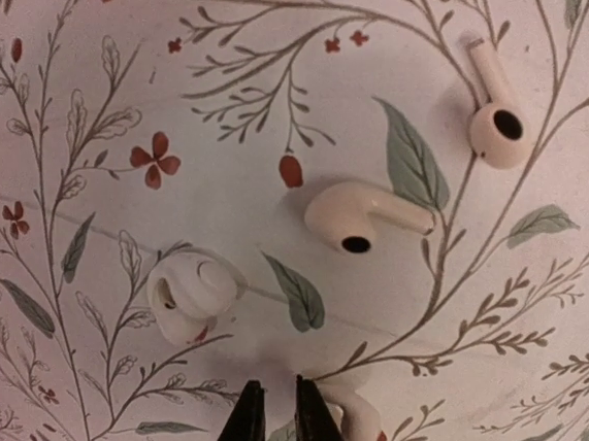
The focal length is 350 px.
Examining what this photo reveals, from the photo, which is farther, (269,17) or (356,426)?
(356,426)

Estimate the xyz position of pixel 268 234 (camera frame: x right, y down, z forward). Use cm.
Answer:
(-0.7, 0.4, 9.0)

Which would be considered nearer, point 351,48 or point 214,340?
point 351,48

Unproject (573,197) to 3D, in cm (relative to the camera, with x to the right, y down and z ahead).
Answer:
(8.1, -0.6, 8.0)

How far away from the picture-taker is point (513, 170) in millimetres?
80

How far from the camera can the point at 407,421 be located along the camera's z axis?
0.350 ft

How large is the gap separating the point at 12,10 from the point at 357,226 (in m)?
0.125

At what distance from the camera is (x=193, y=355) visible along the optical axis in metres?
0.104

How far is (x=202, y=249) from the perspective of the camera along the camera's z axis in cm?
9.3

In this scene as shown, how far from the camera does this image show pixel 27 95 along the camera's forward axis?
0.272ft

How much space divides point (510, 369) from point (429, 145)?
0.270ft

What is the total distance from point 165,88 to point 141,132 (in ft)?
0.044

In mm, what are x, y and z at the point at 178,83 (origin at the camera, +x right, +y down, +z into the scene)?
(-29, -34, 80)

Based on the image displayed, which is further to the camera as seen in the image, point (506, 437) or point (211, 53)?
point (506, 437)

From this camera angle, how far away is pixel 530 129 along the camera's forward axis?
0.250ft

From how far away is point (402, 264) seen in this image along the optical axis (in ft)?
0.294

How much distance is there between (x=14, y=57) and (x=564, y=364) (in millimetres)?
218

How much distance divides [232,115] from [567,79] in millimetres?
92

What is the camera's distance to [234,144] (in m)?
0.084

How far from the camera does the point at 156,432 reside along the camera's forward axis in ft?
0.390

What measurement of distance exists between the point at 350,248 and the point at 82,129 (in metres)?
0.079
